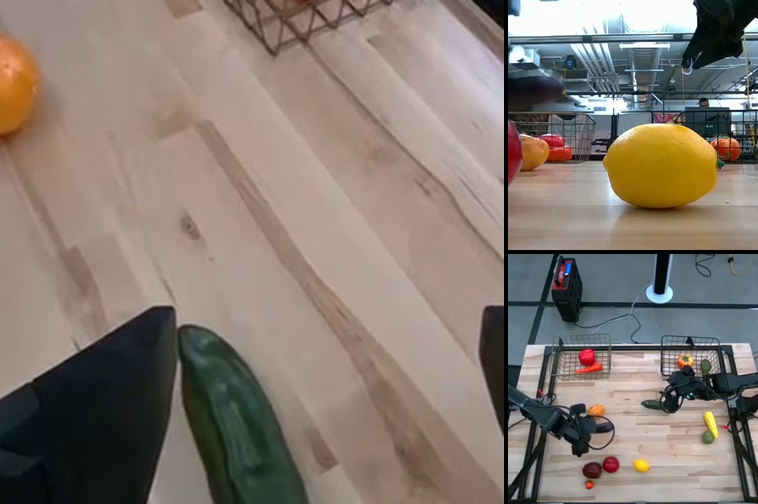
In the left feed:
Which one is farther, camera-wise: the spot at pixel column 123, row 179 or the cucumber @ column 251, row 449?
spot at pixel column 123, row 179
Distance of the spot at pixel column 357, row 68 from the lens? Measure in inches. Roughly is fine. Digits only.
16
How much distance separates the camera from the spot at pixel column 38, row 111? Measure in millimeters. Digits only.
398
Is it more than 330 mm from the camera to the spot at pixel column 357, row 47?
Yes.
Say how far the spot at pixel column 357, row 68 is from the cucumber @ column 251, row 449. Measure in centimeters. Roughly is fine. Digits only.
27
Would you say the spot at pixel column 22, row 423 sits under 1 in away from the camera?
No.
